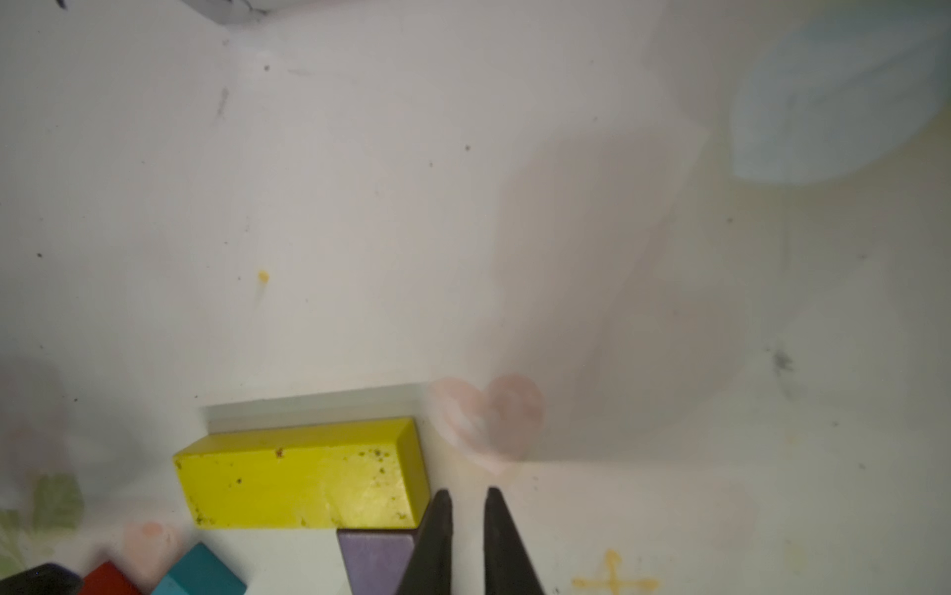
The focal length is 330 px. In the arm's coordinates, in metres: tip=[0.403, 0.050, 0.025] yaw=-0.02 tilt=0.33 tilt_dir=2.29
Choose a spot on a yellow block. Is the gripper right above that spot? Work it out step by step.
Yellow block: pixel (338, 474)
Spot straight below the gripper: (480, 459)
Offset right in the picture ≈ -0.043 m
Offset up in the picture ≈ -0.002 m
Picture right, in the arm's axes = (cos(yaw), sin(yaw)) = (cos(-0.02), sin(-0.02)) = (1.000, -0.020)
Picture up, in the arm's axes = (-sin(yaw), cos(yaw)) = (0.020, 1.000)
Move = offset right × picture right + offset up × picture up = -0.043 × (1.000, -0.020) + (-0.002) × (0.020, 1.000) = (-0.043, -0.001) m
Goal = tip + move = (0.403, 0.050) + (-0.043, -0.001) = (0.360, 0.049) m
Length of the move = √((-0.043)² + (-0.001)²) = 0.043 m
Lined up (within 0.02 m)? 0.043 ≥ 0.02, so no
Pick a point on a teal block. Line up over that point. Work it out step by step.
Teal block: pixel (199, 575)
Spot straight below the gripper: (480, 459)
Offset right in the picture ≈ -0.119 m
Offset up in the picture ≈ -0.064 m
Picture right, in the arm's axes = (cos(yaw), sin(yaw)) = (cos(-0.02), sin(-0.02)) = (1.000, -0.020)
Picture up, in the arm's axes = (-sin(yaw), cos(yaw)) = (0.020, 1.000)
Move = offset right × picture right + offset up × picture up = -0.119 × (1.000, -0.020) + (-0.064) × (0.020, 1.000) = (-0.120, -0.062) m
Goal = tip + move = (0.403, 0.050) + (-0.120, -0.062) = (0.283, -0.012) m
Length of the move = √((-0.120)² + (-0.062)²) = 0.135 m
Lined up to begin with (within 0.02 m)? 0.135 ≥ 0.02, so no
